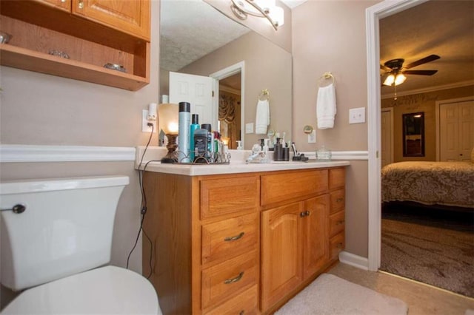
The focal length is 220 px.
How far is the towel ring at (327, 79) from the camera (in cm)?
197.7
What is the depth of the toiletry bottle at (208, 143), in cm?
110.6
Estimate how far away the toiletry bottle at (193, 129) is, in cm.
116.7
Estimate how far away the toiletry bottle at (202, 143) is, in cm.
109.2
